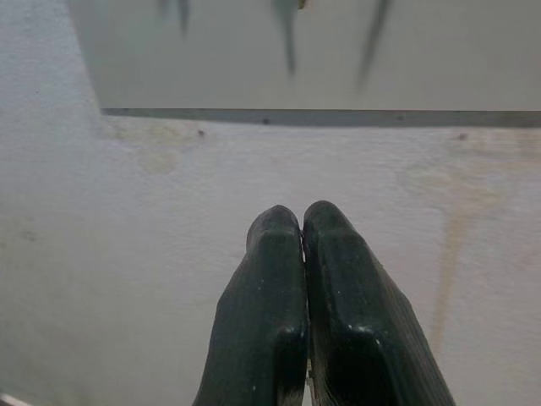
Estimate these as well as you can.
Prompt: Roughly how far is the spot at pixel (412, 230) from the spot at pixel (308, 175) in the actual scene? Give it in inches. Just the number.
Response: 3.0

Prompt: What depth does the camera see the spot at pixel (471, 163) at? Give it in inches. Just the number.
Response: 7.4

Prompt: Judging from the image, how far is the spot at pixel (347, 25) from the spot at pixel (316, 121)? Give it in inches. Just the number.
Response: 2.1

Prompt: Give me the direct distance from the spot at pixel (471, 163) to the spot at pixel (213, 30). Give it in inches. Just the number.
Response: 6.4

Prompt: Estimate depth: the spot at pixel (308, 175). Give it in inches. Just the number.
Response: 9.0

